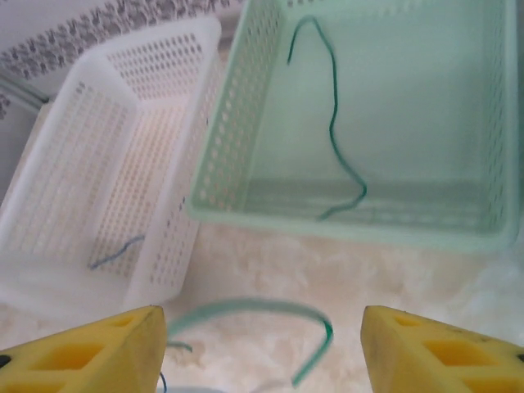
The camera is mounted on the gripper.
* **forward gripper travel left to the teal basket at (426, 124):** 244mm
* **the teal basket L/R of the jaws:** right
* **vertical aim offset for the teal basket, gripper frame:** 3mm up
